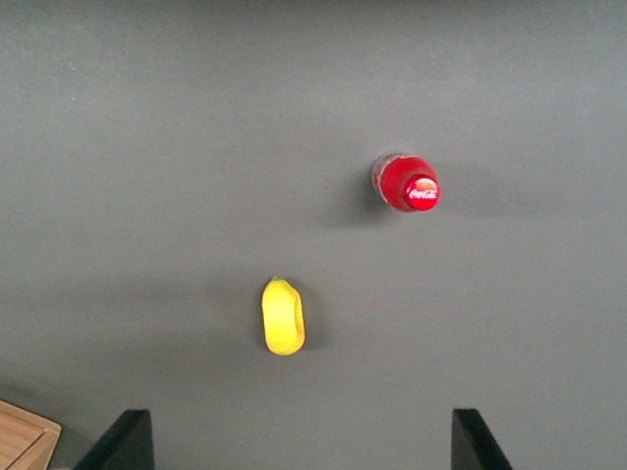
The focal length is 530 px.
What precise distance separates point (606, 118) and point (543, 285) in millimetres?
198

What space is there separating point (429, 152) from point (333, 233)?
0.138 m

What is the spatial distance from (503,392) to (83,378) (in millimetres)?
504

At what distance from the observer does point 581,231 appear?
23.25 inches

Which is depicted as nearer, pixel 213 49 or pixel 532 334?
pixel 213 49

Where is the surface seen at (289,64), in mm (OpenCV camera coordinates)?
(-25, -179, 552)

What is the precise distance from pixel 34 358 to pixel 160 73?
35.9 cm

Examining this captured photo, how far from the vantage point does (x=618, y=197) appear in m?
0.583

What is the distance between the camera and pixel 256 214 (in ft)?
1.911

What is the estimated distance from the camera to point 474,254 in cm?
59.5

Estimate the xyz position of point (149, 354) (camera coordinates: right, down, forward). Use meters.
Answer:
(-0.192, 0.140, 0.620)

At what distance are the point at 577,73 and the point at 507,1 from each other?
0.352ft

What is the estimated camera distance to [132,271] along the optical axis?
1.957ft

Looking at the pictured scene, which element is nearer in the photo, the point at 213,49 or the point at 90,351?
the point at 213,49

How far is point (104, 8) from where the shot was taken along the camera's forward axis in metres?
0.540

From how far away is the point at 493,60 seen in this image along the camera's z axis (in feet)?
1.814

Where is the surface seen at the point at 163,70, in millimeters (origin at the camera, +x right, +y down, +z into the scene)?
(-156, -171, 552)

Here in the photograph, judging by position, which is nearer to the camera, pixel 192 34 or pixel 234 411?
pixel 192 34

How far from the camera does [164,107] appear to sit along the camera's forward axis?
55.9cm

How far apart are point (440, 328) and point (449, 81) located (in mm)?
281

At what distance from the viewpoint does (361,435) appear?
0.643 meters
